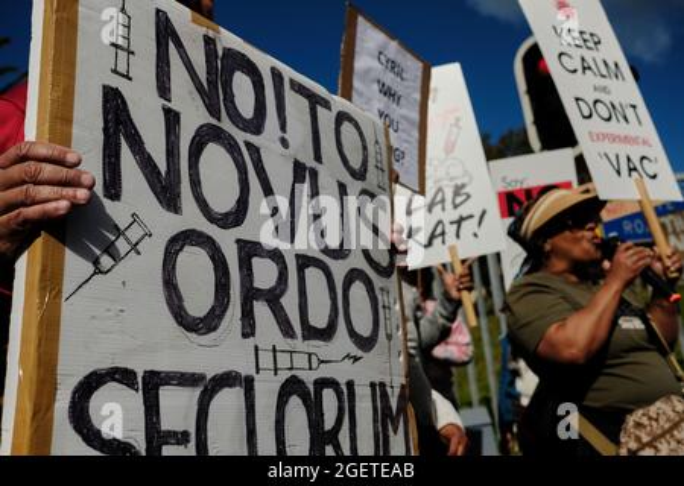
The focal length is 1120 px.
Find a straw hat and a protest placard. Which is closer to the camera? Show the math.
Straw hat: at (558, 207), depth ≈ 305.2 cm
Protest placard: at (453, 179), depth ≈ 392.9 cm
Depths: 305.2 < 392.9
Answer: straw hat
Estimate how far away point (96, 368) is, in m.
1.91
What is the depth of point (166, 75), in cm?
212.1
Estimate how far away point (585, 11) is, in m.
3.64
